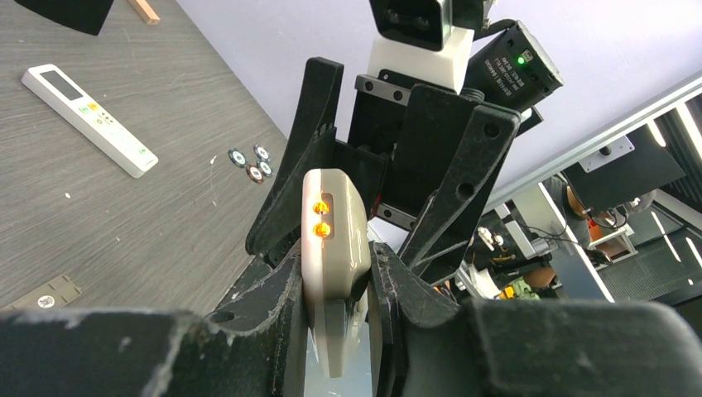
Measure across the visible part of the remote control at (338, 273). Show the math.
Actual span ≈ 2.1 cm
Edges: (301, 273), (367, 273)
Span in pixels = 367 - 301 = 66 px
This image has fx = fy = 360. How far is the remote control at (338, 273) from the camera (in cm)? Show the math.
Depth = focal length · actual span / span in pixels = 360 · 2.1 / 66 = 11.5 cm
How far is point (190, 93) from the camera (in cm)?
62.1
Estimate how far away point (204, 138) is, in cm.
58.4
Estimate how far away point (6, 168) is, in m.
0.322
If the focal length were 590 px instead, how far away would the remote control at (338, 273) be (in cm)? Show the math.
Depth = focal length · actual span / span in pixels = 590 · 2.1 / 66 = 18.8 cm
